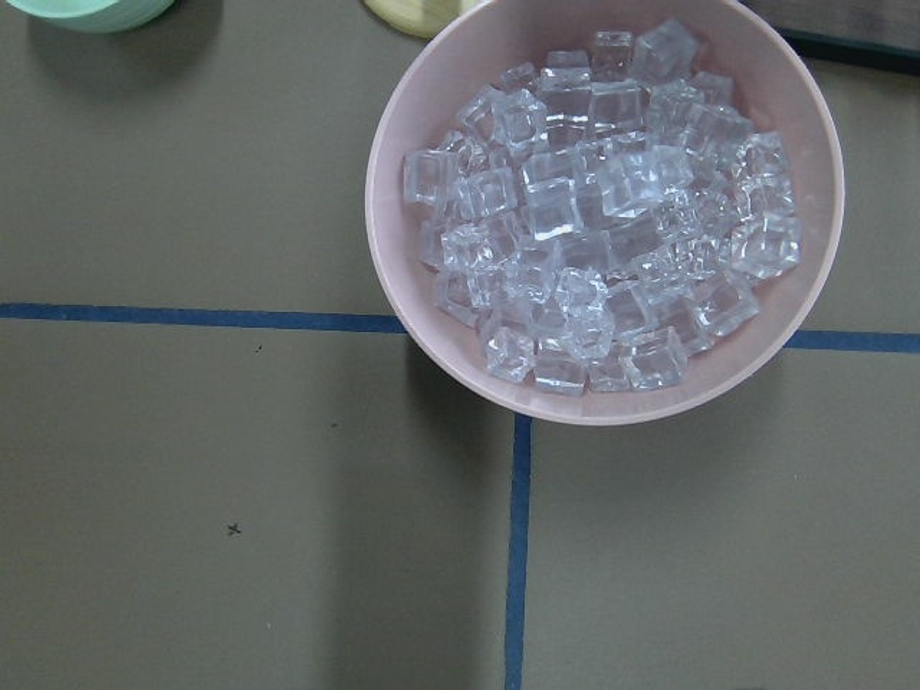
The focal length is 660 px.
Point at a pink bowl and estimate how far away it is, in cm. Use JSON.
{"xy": [503, 35], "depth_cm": 31.9}
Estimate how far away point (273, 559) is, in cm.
38.9
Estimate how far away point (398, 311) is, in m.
0.294
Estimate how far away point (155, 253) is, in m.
0.414
